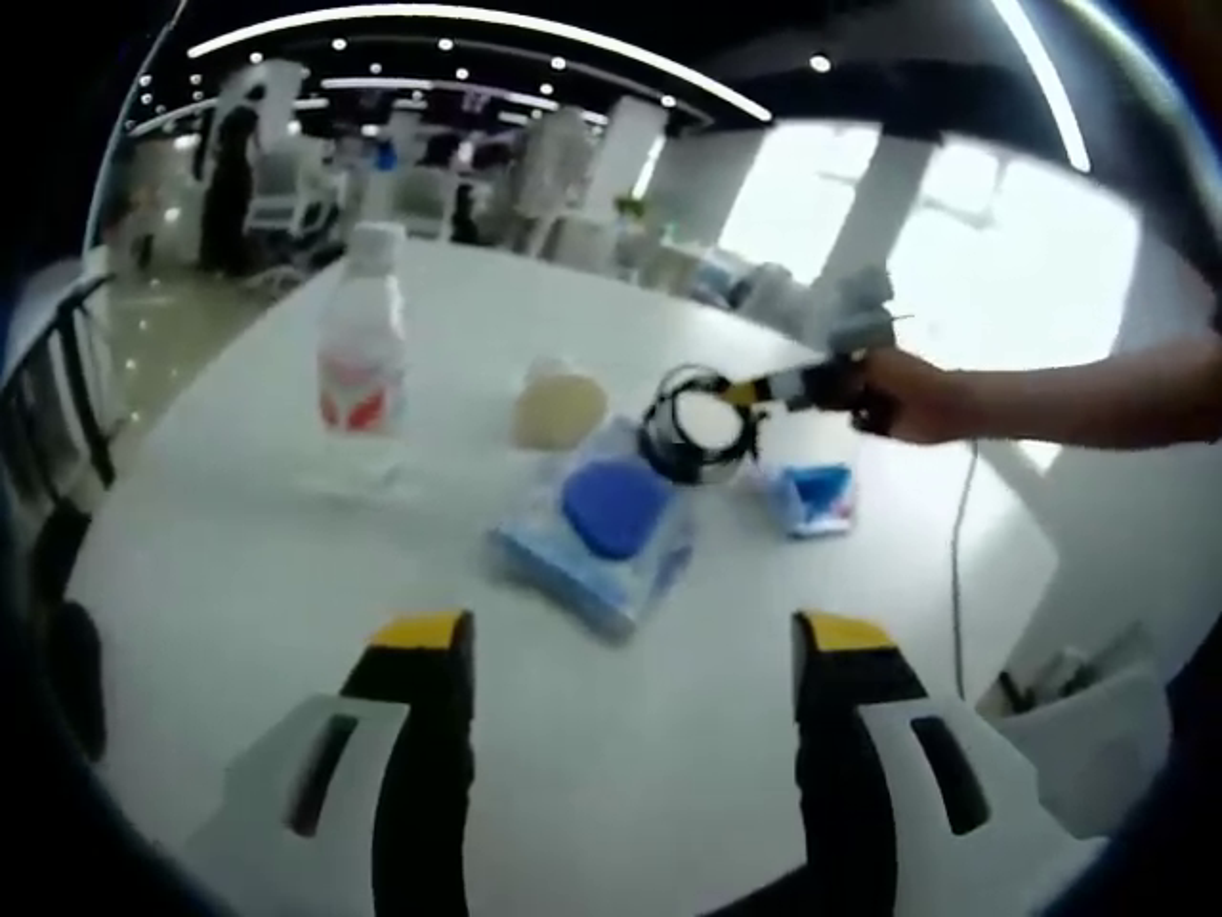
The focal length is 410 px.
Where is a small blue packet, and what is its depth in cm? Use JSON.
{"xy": [820, 497], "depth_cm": 41.4}
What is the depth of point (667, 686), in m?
0.205
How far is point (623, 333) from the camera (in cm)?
68.3
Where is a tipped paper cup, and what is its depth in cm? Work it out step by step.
Position in the image: (558, 402)
Opposite edges: (540, 451), (577, 369)
Size in the image = √((577 − 540)² + (451 − 369)²) = 90 px
Real size ≈ 7.8 cm
Distance from the camera = focal length × real size ÷ size in the image = 410 × 7.8 ÷ 90 = 35.5 cm
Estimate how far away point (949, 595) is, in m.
0.376
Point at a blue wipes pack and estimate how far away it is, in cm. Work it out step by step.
Position in the image: (590, 526)
Opposite edges: (543, 470), (673, 583)
Size in the image = √((673 − 543)² + (583 − 470)²) = 172 px
Real size ≈ 12.6 cm
Distance from the camera = focal length × real size ÷ size in the image = 410 × 12.6 ÷ 172 = 30.0 cm
